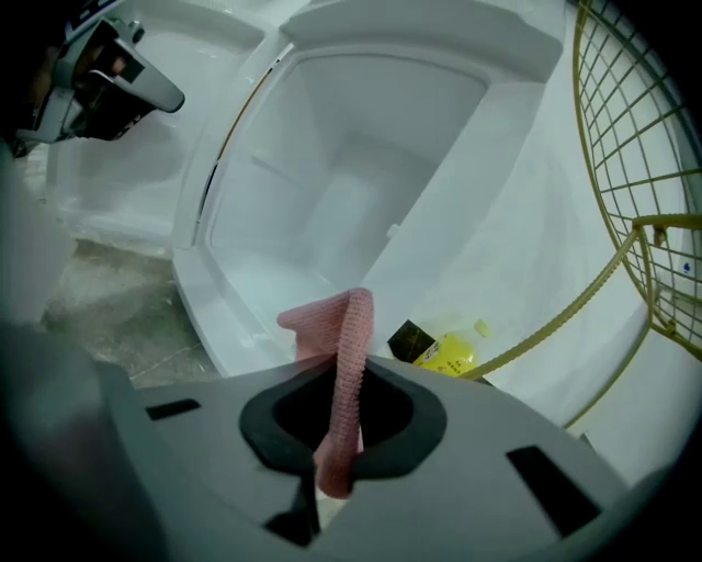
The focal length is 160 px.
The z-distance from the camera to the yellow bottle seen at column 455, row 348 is 9 in.
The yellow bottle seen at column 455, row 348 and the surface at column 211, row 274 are 15 in apart.
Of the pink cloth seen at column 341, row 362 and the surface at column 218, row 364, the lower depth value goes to the pink cloth seen at column 341, row 362.
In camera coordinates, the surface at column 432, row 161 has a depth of 8 in.
